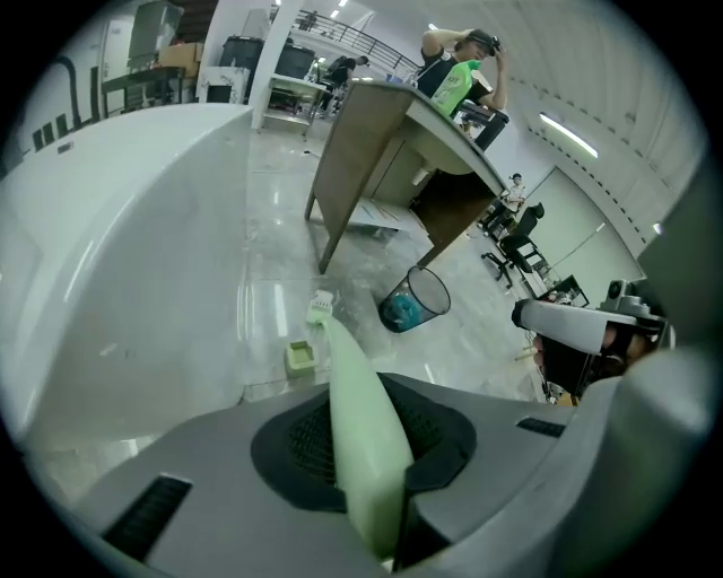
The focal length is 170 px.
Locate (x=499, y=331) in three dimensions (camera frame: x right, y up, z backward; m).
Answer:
(1.290, -0.376, -1.311)

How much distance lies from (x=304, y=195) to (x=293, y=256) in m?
0.59

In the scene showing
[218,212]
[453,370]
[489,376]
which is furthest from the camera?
[489,376]

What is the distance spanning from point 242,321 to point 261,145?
6.195ft

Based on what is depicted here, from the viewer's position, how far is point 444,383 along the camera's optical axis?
76.1cm

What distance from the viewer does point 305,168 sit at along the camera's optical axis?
1.31 m

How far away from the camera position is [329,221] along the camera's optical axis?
0.66 m

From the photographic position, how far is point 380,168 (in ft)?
2.73

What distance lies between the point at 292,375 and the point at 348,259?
0.64m

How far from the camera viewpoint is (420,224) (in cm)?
110.2

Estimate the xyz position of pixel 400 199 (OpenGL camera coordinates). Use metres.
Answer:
(0.270, 0.630, -1.073)

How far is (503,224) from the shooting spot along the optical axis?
3.03m

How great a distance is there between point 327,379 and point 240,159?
0.73m

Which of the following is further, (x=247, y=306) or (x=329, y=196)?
(x=329, y=196)

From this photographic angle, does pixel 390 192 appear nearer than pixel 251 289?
No

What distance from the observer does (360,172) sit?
1.467ft

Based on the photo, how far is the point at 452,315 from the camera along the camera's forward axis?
1.08 m
